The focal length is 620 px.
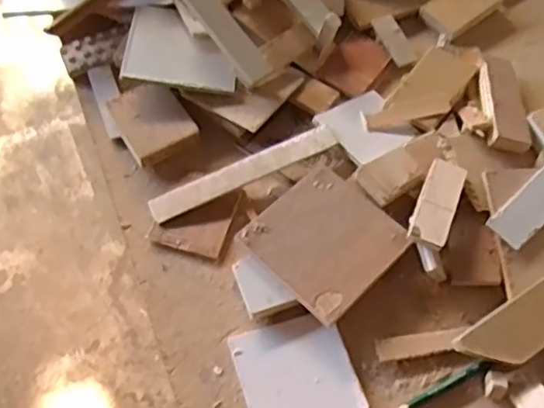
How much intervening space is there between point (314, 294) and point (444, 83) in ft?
0.791

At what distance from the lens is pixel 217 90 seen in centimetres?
55.7

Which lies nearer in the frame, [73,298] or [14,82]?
[73,298]

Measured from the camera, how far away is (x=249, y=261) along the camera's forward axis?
477 millimetres

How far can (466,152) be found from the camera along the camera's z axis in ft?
1.721

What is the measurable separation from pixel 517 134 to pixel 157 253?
31.9 centimetres

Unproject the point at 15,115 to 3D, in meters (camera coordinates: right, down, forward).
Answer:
(-0.640, -0.222, 1.540)

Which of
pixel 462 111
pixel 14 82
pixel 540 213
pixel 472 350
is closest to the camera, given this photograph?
pixel 472 350

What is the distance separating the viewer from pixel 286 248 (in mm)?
483

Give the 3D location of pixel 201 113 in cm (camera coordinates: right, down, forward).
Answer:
(-6.3, -8.1, 55.2)

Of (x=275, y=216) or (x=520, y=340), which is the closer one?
(x=520, y=340)

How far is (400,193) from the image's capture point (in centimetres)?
50.7

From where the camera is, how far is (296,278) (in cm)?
47.2

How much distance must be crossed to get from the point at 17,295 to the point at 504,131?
1.145 m

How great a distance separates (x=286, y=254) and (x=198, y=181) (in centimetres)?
10.3

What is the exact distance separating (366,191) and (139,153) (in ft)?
0.641

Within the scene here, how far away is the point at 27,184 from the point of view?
4.817ft

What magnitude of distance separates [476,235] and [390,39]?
21.4 centimetres

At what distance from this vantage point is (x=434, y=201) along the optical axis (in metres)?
0.487

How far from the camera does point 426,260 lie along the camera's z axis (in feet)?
1.543

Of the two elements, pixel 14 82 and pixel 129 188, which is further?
pixel 14 82

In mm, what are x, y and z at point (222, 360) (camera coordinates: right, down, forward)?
(-37, 117, 463)

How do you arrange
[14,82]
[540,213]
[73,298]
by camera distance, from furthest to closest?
[14,82] → [73,298] → [540,213]
